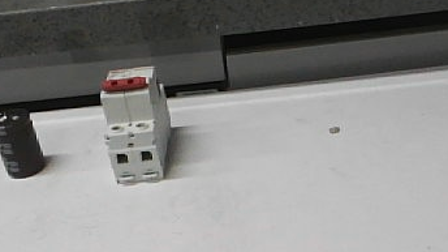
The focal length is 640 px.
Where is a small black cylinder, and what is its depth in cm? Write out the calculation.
Pixel: (13, 128)
Edges: (5, 109), (28, 175)
Size in the image = sqrt((28 - 5)^2 + (175 - 109)^2) = 70 px
True size ≈ 5.2 cm
Distance from the camera = focal length * true size / size in the image = 640 * 5.2 / 70 = 47.5 cm
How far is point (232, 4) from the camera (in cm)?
53.0
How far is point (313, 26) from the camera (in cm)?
57.2
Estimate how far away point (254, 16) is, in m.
0.535
